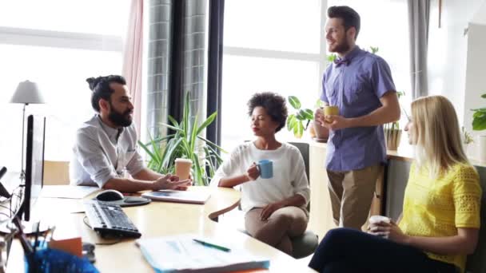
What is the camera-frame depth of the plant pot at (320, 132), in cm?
348.0
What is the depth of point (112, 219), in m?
1.532
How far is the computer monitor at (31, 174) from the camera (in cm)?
138.0
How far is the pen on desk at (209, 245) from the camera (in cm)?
131.3
